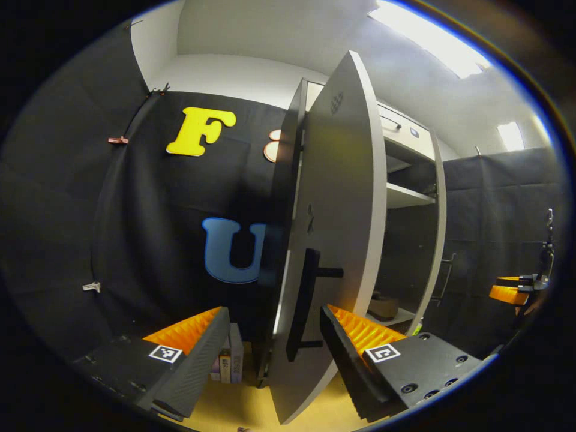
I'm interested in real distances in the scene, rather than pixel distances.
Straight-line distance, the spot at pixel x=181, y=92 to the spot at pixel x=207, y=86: 20 centimetres.
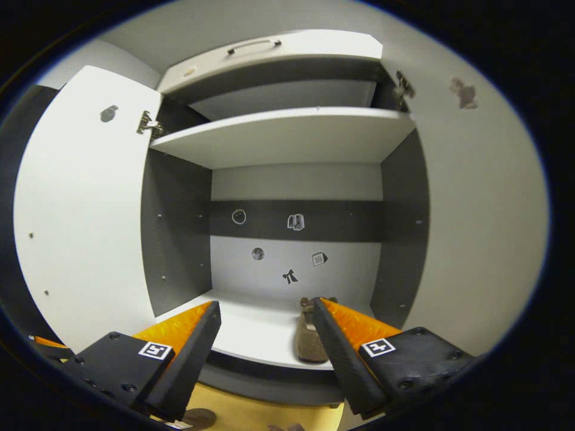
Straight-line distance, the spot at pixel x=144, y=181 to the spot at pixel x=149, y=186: 2 centimetres.
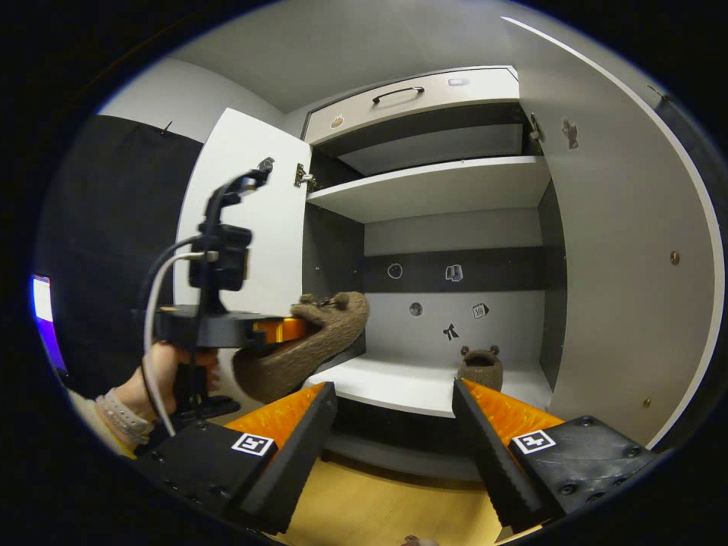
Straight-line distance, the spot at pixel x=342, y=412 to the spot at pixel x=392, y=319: 35 centimetres.
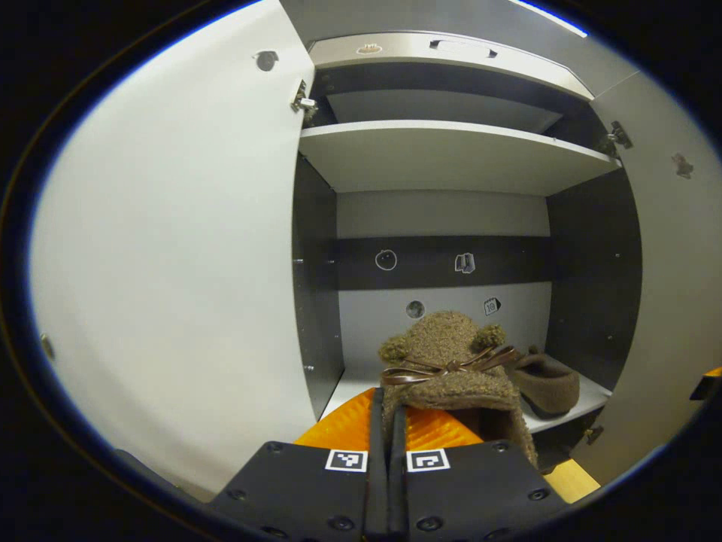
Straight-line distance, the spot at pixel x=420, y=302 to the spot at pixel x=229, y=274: 41 centimetres.
